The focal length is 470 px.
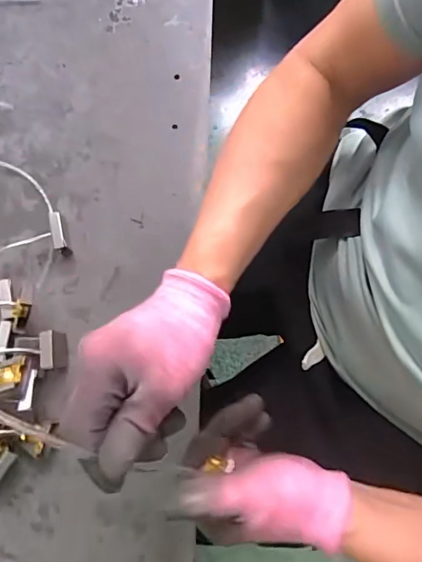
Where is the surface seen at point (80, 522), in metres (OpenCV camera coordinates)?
(-0.115, 0.205, 0.448)

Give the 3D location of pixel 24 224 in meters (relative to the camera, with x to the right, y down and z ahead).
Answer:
(-0.193, -0.063, 0.481)

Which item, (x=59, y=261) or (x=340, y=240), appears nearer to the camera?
(x=340, y=240)

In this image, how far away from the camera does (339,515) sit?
1.114 feet

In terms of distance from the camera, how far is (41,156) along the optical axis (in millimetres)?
491

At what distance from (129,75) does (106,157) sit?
4.20 inches

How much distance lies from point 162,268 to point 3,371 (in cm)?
17.0

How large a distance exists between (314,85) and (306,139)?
0.039 metres

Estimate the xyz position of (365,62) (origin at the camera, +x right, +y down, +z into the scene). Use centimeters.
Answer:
(10.9, -15.8, 31.8)

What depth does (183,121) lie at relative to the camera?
50.0 centimetres

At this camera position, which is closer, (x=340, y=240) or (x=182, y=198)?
(x=340, y=240)

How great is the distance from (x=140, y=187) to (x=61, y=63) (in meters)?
0.179

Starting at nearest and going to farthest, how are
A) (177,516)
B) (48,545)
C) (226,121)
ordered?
1. (177,516)
2. (48,545)
3. (226,121)

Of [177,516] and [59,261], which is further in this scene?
[59,261]

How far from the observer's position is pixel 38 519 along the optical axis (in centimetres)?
44.9

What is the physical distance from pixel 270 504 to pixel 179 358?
0.396 ft

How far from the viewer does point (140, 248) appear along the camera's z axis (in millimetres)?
481

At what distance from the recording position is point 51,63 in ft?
1.657

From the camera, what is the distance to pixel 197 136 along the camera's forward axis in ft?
1.617

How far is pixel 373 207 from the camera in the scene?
13.61 inches

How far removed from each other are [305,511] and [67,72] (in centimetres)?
47.8

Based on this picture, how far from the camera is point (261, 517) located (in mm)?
332

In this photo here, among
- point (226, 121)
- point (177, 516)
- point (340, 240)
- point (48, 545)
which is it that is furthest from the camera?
point (226, 121)
